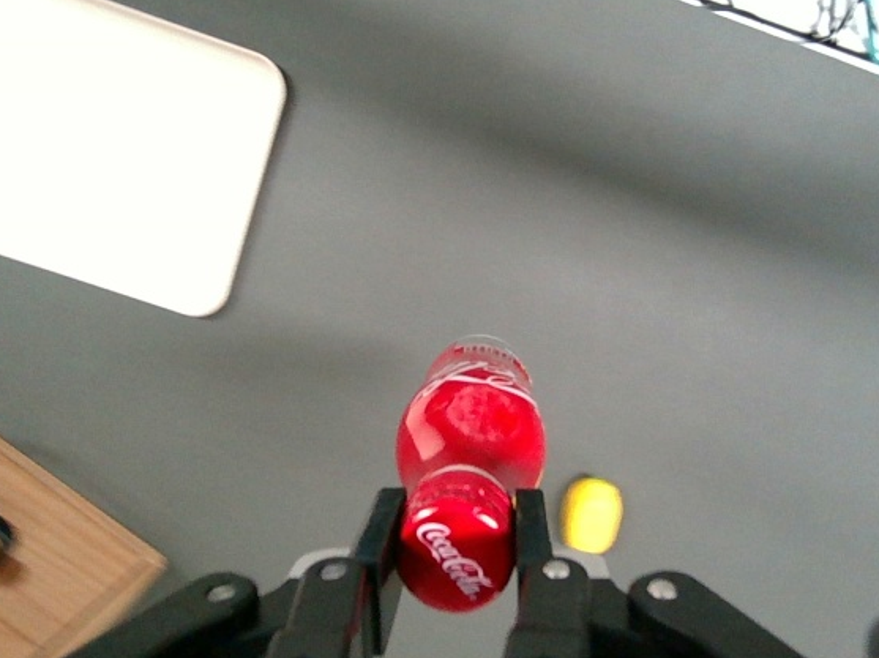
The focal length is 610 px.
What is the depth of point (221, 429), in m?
0.629
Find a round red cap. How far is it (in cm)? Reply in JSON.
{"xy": [456, 542], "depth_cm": 12.6}
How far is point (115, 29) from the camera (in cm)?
58.0
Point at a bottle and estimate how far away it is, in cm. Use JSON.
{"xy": [471, 444], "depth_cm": 17.2}
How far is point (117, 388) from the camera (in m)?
0.621
